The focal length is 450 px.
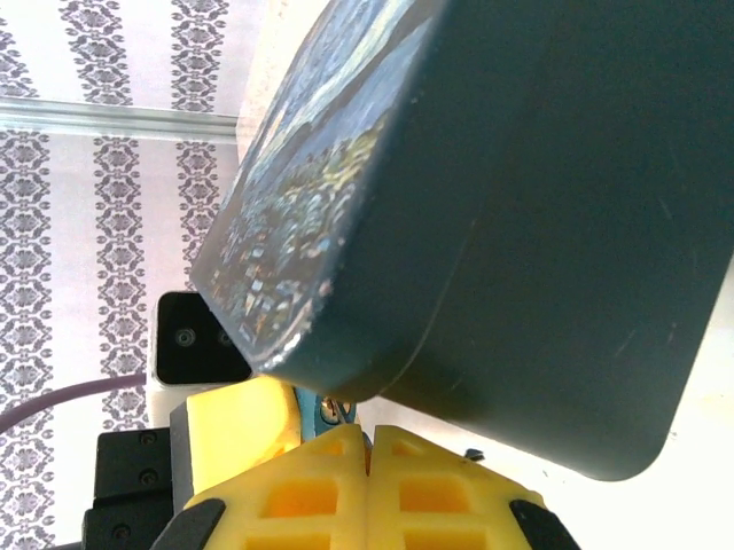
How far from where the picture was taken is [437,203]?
6.4 cm

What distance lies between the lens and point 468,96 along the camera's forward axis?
2.56 inches

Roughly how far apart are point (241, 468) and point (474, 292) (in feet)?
0.257

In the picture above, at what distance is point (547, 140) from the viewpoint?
7.4 cm

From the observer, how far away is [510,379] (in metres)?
0.077

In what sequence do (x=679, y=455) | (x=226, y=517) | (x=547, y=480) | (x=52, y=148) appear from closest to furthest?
(x=226, y=517)
(x=679, y=455)
(x=547, y=480)
(x=52, y=148)

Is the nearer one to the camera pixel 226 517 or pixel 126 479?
pixel 226 517

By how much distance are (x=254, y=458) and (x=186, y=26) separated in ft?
2.261

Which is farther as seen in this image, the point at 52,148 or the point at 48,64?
the point at 52,148

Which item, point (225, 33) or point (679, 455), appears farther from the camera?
point (225, 33)

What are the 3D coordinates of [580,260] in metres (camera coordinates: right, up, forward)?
(0.038, 0.003, 0.080)

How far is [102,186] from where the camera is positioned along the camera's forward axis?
2.508 ft

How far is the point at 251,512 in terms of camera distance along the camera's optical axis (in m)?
0.062

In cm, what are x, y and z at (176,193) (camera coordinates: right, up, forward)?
(-34.5, 15.7, 81.0)

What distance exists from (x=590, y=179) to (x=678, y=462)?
0.102 m

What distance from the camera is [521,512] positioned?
6.0 centimetres

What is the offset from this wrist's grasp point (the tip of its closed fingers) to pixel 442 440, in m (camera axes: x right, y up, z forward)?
(0.041, -0.053, 0.155)

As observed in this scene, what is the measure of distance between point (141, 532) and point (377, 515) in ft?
0.426

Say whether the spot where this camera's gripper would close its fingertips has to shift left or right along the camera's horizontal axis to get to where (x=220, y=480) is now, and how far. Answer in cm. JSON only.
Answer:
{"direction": "left", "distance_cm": 3.8}

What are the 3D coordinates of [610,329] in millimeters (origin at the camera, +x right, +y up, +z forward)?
(46, -9, 85)

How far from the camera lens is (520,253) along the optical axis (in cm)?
7.4

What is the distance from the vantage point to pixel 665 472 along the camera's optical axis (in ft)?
0.441

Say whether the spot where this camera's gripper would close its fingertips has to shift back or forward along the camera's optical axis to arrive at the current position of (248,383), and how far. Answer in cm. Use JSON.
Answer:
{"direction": "forward", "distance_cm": 3.2}

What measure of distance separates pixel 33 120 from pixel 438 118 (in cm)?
90.2

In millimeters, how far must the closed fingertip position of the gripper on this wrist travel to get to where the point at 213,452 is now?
49

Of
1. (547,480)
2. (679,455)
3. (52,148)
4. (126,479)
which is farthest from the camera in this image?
(52,148)

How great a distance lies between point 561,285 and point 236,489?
0.206ft
